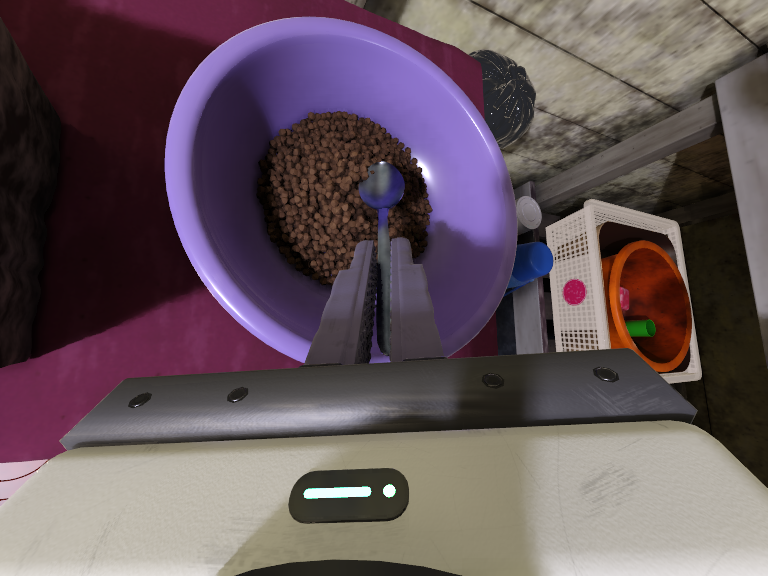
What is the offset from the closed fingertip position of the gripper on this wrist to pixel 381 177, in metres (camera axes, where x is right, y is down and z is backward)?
(-0.002, -0.073, -0.063)

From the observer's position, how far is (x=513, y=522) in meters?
0.045

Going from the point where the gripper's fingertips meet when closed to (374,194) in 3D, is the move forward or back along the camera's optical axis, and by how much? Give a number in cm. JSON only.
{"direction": "forward", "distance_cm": 5.4}

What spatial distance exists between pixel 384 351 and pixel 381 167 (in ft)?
0.545

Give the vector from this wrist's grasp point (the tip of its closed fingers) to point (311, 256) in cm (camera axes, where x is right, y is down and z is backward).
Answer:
(-6.2, -0.7, -6.6)

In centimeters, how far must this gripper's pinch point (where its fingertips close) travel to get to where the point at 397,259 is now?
3.9

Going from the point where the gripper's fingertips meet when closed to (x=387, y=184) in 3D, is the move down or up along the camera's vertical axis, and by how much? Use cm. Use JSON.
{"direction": "up", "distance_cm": 6.6}

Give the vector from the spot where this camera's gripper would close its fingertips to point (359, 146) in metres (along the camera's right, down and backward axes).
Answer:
(-0.022, -0.106, -0.078)

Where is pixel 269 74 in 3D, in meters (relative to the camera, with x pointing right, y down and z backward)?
(-0.086, -0.160, -0.240)

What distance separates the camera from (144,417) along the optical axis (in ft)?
0.233

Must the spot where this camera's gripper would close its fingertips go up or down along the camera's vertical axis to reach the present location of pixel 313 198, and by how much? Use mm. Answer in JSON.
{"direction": "up", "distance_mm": 54}

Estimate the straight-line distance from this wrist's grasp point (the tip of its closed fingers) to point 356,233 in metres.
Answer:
0.076

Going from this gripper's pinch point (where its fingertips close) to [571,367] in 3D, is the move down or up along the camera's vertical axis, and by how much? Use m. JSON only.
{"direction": "down", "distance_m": 0.038}

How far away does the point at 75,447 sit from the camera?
0.068 m

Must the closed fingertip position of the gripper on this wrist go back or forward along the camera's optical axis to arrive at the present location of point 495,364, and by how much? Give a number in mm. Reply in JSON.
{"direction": "back", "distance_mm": 132}

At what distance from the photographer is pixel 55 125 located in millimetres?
217

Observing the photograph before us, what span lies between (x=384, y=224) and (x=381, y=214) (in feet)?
0.046

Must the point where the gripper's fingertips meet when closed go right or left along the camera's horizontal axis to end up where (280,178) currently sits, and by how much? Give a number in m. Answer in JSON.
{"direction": "left", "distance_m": 0.088}

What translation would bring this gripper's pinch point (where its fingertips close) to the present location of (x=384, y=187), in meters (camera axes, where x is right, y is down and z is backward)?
(0.000, -0.063, -0.058)
